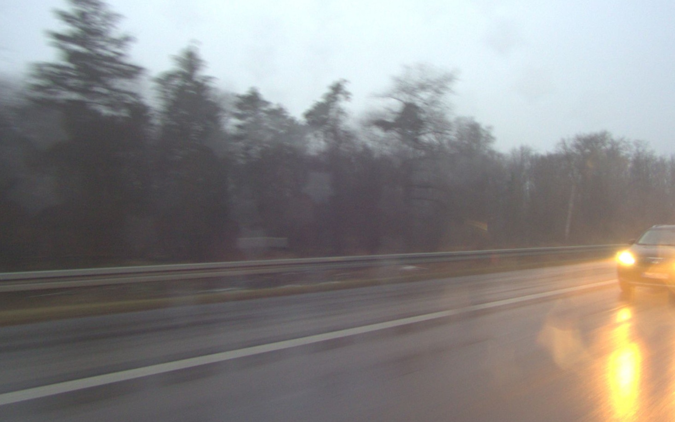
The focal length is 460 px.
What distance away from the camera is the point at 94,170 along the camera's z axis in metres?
16.9

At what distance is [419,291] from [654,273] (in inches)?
216

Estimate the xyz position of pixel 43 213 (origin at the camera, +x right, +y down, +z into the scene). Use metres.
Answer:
(-11.08, 0.08, 17.13)

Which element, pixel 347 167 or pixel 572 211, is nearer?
pixel 347 167

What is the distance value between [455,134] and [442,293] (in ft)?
108

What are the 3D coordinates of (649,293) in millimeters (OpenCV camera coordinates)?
(7249, 1854, 10590)

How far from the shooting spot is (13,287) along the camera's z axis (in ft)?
24.8

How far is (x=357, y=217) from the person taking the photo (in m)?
41.2

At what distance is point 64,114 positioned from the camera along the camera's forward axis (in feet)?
56.4

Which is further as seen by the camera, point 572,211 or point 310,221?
point 572,211

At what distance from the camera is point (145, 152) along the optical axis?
20.2 m

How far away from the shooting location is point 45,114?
1694 centimetres

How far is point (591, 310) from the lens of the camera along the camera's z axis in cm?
838

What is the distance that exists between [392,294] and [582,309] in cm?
384

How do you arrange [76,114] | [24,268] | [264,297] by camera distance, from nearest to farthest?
[24,268], [264,297], [76,114]

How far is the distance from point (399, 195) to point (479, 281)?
23438 mm

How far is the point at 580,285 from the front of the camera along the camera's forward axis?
12.3 m

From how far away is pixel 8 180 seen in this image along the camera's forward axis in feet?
77.5

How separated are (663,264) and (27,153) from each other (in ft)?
85.5

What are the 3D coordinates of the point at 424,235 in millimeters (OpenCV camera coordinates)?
(7185, 1999, 37844)

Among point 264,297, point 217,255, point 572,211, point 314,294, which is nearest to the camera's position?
point 264,297

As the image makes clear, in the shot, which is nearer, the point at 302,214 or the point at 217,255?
the point at 217,255

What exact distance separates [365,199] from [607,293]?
28533 millimetres
